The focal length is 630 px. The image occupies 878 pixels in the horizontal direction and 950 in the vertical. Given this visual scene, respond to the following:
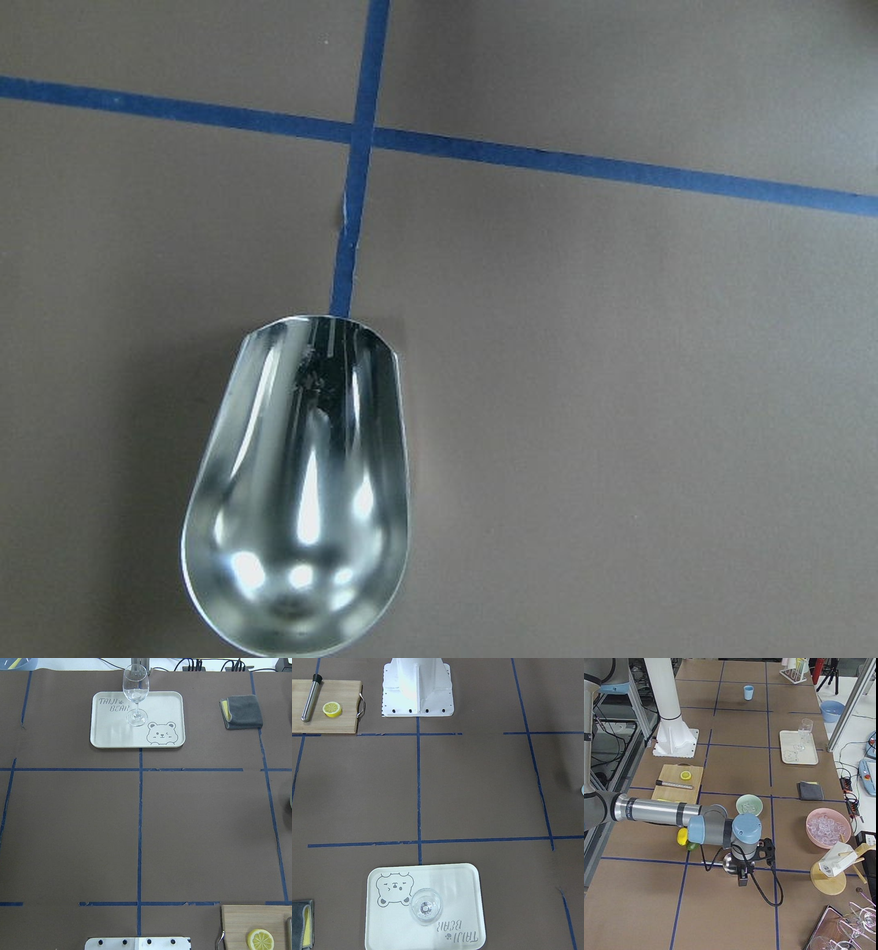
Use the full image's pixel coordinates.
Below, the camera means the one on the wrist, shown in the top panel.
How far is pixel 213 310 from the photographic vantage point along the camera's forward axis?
0.31 m

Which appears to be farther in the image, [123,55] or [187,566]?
[123,55]

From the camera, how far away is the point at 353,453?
29.4 centimetres

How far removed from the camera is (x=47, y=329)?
307mm

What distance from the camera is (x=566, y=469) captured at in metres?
0.32

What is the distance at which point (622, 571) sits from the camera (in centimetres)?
32.2

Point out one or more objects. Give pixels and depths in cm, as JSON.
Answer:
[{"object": "empty metal scoop", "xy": [301, 493], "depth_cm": 28.8}]

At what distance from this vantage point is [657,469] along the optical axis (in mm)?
321

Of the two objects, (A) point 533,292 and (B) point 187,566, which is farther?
(A) point 533,292

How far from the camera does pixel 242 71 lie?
1.004ft

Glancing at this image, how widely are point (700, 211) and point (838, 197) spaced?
72mm

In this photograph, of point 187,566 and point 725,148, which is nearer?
point 187,566

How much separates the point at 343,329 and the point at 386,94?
116mm

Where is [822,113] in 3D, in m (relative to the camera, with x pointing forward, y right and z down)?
(0.319, 0.192, -0.108)

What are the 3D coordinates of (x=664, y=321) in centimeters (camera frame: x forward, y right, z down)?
(31.9, 11.2, -0.3)

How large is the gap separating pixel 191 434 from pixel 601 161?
243mm

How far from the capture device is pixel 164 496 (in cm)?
31.1

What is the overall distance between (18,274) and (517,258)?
0.24 meters
